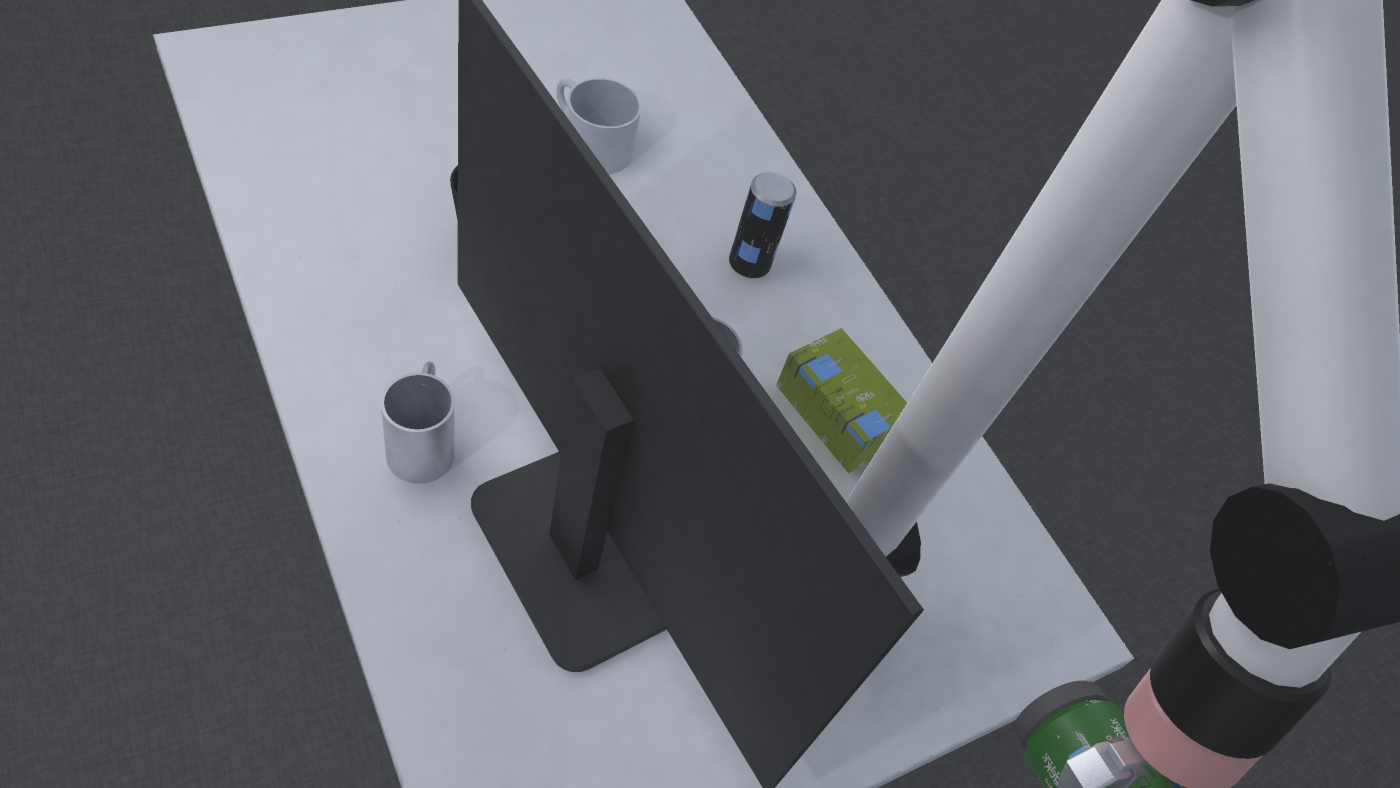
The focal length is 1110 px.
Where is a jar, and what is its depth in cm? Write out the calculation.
Location: (1072, 730)
Edges: (1024, 756), (1107, 702)
Apparent size = √((1107 − 1024)² + (756 − 702)²) = 99 px
True size ≈ 6.4 cm
Depth = focal length × true size ÷ apparent size = 1110 × 6.4 ÷ 99 = 71.8 cm
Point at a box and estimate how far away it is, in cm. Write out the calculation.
Location: (841, 397)
Edges: (808, 424), (876, 368)
Apparent size = √((876 − 808)² + (424 − 368)²) = 88 px
True size ≈ 9.7 cm
Depth = focal length × true size ÷ apparent size = 1110 × 9.7 ÷ 88 = 122.4 cm
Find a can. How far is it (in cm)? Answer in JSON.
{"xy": [762, 224], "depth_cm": 127.6}
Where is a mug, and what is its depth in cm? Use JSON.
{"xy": [603, 111], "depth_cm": 143.9}
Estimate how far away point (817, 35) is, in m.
3.000
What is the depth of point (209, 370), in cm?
208.5
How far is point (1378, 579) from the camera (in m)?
0.504
